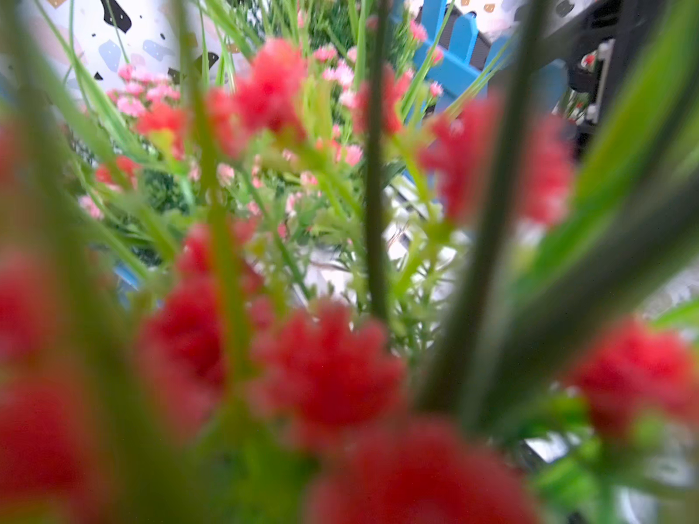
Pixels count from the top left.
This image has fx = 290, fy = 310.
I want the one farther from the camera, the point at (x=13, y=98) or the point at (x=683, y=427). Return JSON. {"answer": "point at (x=13, y=98)"}
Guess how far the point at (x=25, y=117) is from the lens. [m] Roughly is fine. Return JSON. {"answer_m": 0.06}
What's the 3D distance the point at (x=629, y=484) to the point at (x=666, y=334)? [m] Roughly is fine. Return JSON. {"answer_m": 0.03}
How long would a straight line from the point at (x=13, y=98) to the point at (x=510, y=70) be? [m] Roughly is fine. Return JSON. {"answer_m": 0.11}
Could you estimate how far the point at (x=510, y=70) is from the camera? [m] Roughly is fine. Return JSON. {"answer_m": 0.06}
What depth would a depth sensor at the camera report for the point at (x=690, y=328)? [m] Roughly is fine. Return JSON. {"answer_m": 0.05}
